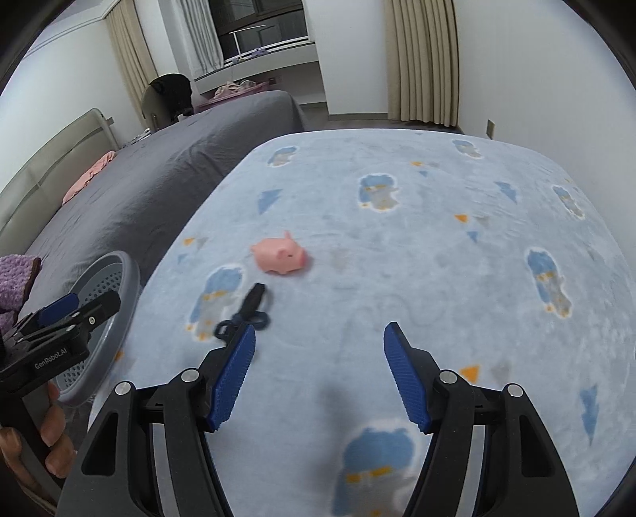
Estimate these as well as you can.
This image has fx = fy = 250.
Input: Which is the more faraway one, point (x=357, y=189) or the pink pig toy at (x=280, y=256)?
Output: point (x=357, y=189)
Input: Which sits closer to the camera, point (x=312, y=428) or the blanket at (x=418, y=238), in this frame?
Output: point (x=312, y=428)
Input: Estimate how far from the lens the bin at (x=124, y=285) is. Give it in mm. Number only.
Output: 233
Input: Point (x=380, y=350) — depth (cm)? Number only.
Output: 16.8
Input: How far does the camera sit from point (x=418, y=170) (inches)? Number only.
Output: 12.3
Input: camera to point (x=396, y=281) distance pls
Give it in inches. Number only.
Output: 8.0
